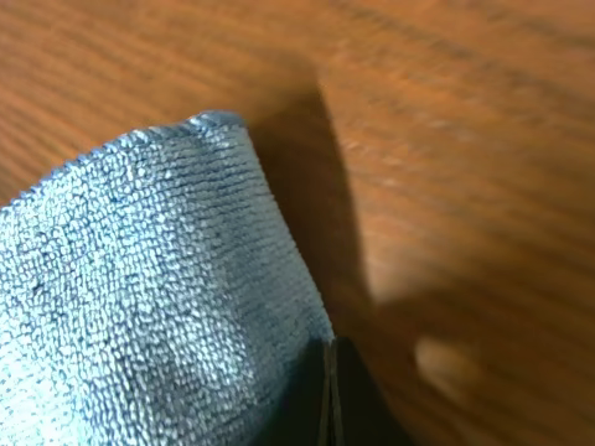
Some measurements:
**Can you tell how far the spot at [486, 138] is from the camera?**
It's 8.7 cm away.

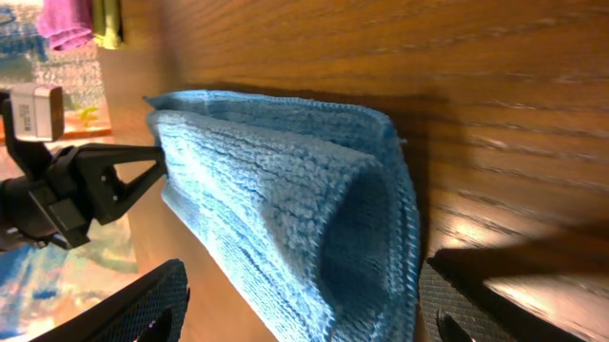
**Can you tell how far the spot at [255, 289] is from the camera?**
It's 15.4 cm away.

